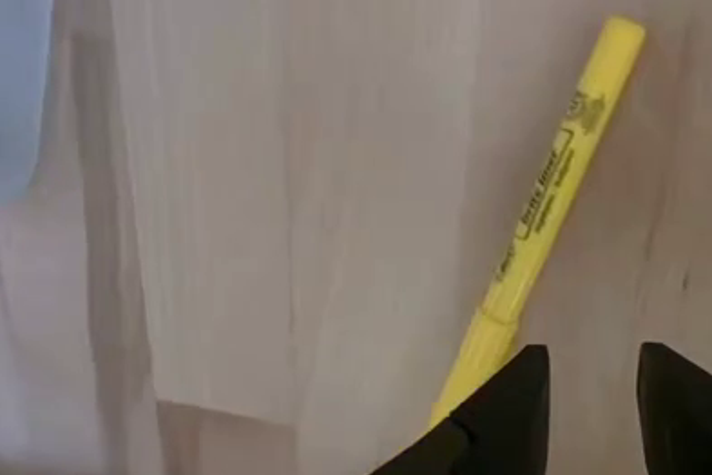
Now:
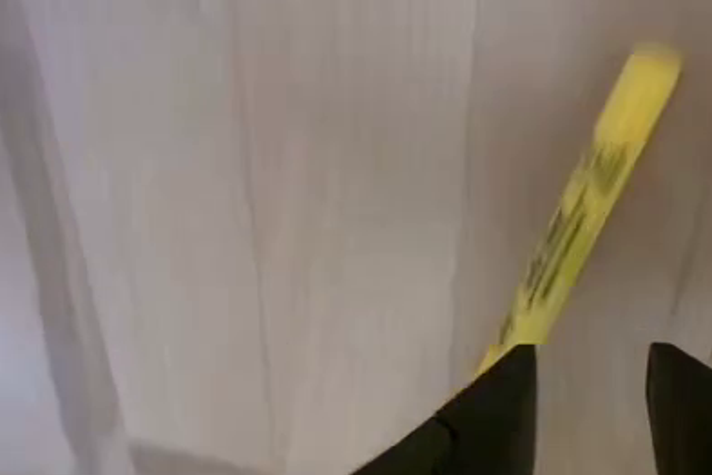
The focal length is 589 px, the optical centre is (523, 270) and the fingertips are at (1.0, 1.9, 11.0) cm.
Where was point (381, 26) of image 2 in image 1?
[401, 22]
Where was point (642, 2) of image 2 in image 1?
out of view
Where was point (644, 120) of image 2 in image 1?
[618, 73]
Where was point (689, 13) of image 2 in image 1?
out of view
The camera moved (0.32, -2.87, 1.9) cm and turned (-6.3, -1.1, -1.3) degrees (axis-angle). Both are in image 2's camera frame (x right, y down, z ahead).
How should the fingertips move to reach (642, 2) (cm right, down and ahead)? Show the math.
In image 1: out of view, so can't triangulate
Depth: about 10.2 cm
Right of the camera = (x - centre x) * depth / focal length = (642 - 523) * 10.2 / 589 = 2.1 cm
Down from the camera = (y - centre y) * depth / focal length = (2 - 270) * 10.2 / 589 = -4.6 cm
From the fingertips = (right, down, depth) - fingertips = (2.1, -4.6, 10.2) - (1.0, 1.9, 11.0) = (1.1, -6.5, -0.8) cm
Would closing now pinch that exact spot? no
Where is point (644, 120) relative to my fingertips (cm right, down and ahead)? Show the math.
In image 1: (618, 73)
Lens distortion: small
Without the rotation = (618, 73) rotated by (6.3, 1.1, 1.3) degrees = (640, 0)
Shift in y = 0 - 120 = -120 px
Pixels from centre = 0 - 270 = -270 px
Depth = (focal length * move down - pixels from centre * move ahead) / shift = (589 * (-2.87) - (-270) * 1.9) / (-120) = (-1690.43 - (-513)) / (-120) = -1177.43 / (-120) = 9.8 cm
Right of the camera = (x - centre x) * depth / focal length = (644 - 523) * 9.8 / 589 = 2.0 cm
Down from the camera = (y - centre y) * depth / focal length = (120 - 270) * 9.8 / 589 = -2.5 cm
From the fingertips = (right, down, depth) - fingertips = (2.0, -2.5, 9.8) - (1.0, 1.9, 11.0) = (1.0, -4.4, -1.2) cm
Would closing now pinch that exact spot? no
